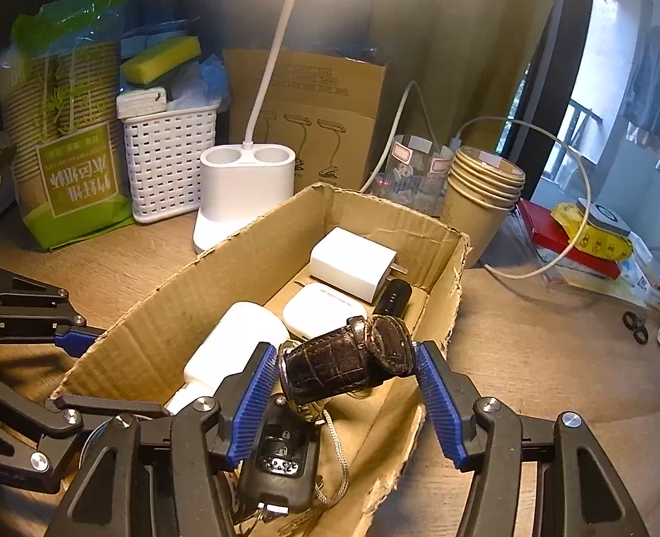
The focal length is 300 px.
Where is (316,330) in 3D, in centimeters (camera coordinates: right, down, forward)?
(-0.9, 3.9, 18.3)

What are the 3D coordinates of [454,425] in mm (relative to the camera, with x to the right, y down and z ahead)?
(33, 42, 66)

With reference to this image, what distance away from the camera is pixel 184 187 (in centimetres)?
27.2

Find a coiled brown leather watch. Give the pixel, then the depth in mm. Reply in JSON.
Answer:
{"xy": [350, 361], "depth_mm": 108}

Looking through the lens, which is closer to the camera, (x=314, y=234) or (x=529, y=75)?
(x=314, y=234)

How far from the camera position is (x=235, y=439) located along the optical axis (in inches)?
2.63

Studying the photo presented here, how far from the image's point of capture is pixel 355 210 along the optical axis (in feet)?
0.79

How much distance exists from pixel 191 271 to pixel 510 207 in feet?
0.86

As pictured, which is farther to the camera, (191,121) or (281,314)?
(191,121)

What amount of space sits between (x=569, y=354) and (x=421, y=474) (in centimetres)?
19.6

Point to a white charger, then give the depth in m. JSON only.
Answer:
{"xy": [353, 262], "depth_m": 0.217}

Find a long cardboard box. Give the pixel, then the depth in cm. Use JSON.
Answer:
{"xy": [235, 267], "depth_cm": 17.4}

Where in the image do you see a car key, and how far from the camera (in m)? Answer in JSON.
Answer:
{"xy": [281, 459], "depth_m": 0.114}

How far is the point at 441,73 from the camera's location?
11.88 inches

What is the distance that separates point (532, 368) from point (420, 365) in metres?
0.17

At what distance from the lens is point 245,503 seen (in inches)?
3.82

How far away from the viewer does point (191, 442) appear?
0.06 meters

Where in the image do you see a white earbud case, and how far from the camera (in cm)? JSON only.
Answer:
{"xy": [324, 310], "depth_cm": 19.3}

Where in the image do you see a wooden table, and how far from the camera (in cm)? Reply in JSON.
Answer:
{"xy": [532, 353], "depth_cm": 20.9}

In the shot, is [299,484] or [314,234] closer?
[299,484]

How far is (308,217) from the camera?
0.756 feet

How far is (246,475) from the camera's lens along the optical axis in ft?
0.34

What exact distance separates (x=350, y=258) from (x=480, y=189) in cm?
13.0
